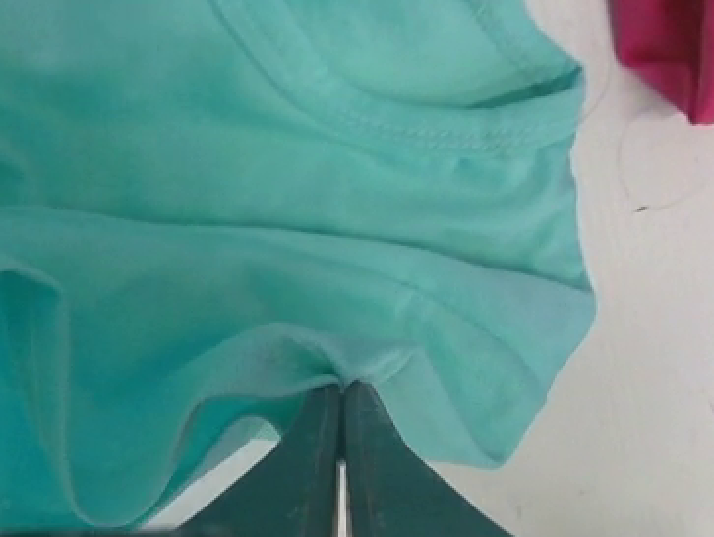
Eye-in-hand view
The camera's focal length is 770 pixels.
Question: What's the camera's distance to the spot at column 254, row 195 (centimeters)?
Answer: 21.7

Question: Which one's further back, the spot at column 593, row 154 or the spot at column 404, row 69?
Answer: spot at column 593, row 154

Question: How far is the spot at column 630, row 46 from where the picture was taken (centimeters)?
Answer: 24.8

